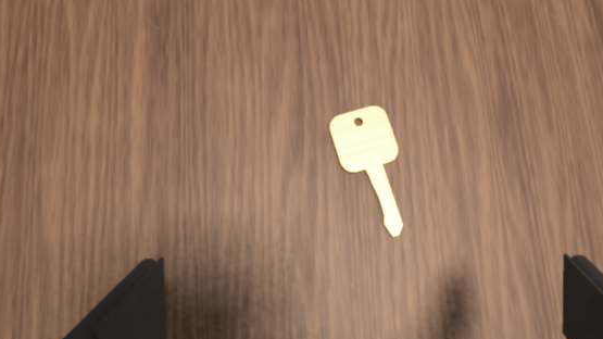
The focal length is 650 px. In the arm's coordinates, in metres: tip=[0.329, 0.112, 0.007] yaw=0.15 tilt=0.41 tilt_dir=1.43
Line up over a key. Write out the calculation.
Key: pixel (368, 154)
Where the gripper would land: (337, 298)
Offset right in the image ≈ 0.012 m
Offset up in the image ≈ 0.055 m
Image right, in the arm's axes = (cos(yaw), sin(yaw)) = (cos(0.15), sin(0.15)) = (0.989, 0.149)
Image up, in the arm's axes = (-sin(yaw), cos(yaw)) = (-0.149, 0.989)
Move = offset right × image right + offset up × image up = 0.012 × (0.989, 0.149) + 0.055 × (-0.149, 0.989) = (0.004, 0.056) m
Goal = tip + move = (0.329, 0.112) + (0.004, 0.056) = (0.333, 0.168) m
Distance to move = √(0.004² + 0.056²) = 0.056 m
Lined up already (within 0.02 m)? 0.056 ≥ 0.02, so no
